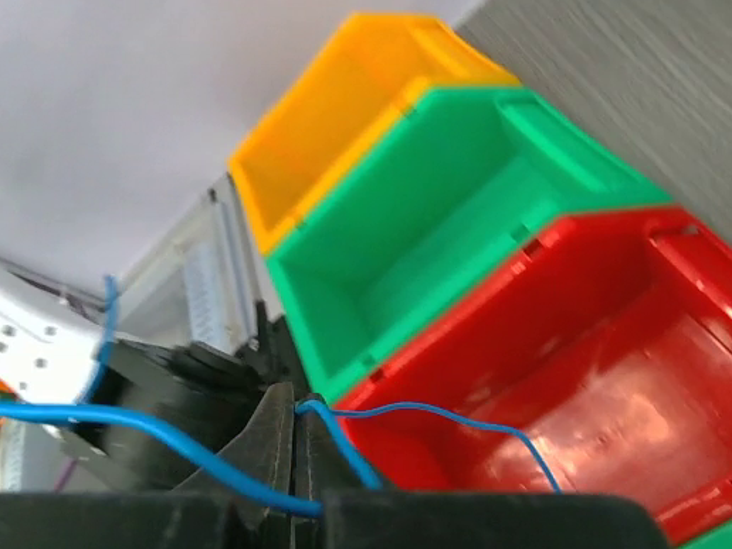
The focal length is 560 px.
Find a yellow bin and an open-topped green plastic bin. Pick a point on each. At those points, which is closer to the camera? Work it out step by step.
Yellow bin: at (380, 60), depth: about 37.9 cm
Open-topped green plastic bin: at (481, 165), depth: about 33.1 cm
Comparison: 33.1 < 37.9
Answer: open-topped green plastic bin
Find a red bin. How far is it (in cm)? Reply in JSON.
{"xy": [607, 342], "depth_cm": 26.6}
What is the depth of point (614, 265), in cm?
24.1
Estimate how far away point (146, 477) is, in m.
0.272
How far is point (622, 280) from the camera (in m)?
0.249
